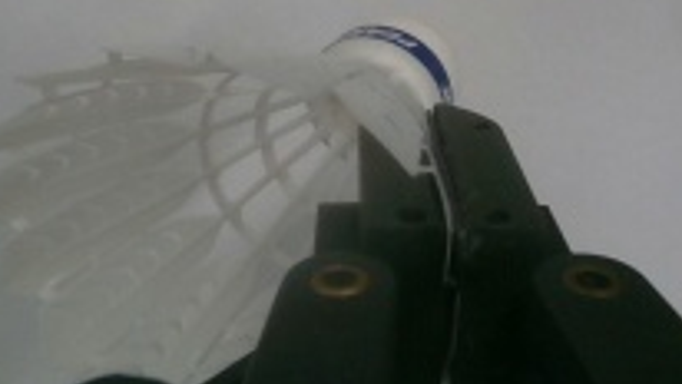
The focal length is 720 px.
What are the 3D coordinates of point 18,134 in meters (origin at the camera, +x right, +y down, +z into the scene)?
(-0.065, -0.012, 0.144)

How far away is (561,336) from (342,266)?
2.3cm

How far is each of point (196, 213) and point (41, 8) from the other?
6.2 centimetres

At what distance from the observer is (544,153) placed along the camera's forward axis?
21.3cm

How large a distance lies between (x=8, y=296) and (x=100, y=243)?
0.064 ft

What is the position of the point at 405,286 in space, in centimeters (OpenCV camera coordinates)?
(0.7, 1.1, 8.4)

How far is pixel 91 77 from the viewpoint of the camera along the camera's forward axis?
6.27 inches

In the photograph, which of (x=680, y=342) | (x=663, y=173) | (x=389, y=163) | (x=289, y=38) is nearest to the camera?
(x=680, y=342)

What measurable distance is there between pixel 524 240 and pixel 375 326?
22mm

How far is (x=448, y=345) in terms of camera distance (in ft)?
0.281

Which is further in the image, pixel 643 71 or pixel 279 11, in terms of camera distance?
pixel 643 71

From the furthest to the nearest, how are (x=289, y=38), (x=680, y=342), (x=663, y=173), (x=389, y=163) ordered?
(x=663, y=173) > (x=289, y=38) > (x=389, y=163) > (x=680, y=342)

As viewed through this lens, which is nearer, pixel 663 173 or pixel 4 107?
pixel 4 107

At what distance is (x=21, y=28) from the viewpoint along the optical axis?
16.3 centimetres

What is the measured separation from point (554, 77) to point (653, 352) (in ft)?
0.584

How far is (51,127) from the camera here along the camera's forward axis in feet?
0.484

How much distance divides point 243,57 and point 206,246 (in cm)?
5.2

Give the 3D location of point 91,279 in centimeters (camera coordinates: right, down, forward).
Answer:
(-4.7, 1.6, 13.9)

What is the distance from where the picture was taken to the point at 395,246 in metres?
0.084

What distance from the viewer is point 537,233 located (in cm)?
8.0

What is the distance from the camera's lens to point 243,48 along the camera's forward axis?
0.185 m

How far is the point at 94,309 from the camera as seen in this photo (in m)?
0.137

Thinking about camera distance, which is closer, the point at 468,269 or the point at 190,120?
the point at 468,269
